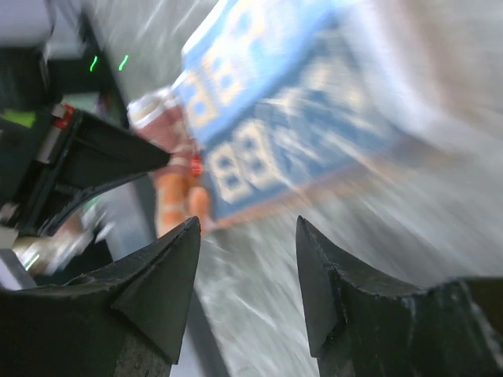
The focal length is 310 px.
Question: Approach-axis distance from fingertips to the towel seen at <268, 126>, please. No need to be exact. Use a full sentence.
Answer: Ignoring sideways offset, the towel seen at <268, 126> is ahead of the fingertips along the gripper's pointing direction by 8 cm.

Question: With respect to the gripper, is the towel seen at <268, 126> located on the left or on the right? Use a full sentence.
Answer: Aligning the TCP with the towel seen at <268, 126> requires a shift to the right.

